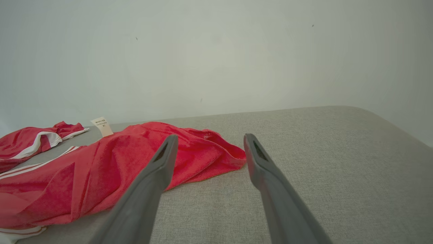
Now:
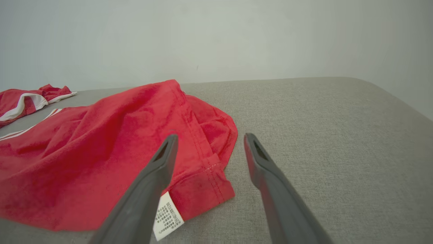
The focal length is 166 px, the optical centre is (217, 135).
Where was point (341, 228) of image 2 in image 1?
out of view
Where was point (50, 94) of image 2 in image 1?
[64, 131]
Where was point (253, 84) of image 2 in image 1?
[254, 117]
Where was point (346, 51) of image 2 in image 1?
[339, 81]
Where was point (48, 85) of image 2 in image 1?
[62, 122]
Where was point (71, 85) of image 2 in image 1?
[82, 120]
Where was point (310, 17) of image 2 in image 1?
[302, 53]
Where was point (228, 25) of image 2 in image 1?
[228, 63]
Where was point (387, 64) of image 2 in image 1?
[380, 90]
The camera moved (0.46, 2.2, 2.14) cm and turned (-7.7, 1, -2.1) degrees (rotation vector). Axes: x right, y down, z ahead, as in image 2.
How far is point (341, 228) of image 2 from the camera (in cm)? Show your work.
Same point in image 1: out of view, so can't triangulate
Depth by eye: about 14.3 cm
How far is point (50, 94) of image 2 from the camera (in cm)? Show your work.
Same point in image 1: (64, 131)
Lens distortion: too large to triangulate
Depth by eye: about 47.8 cm
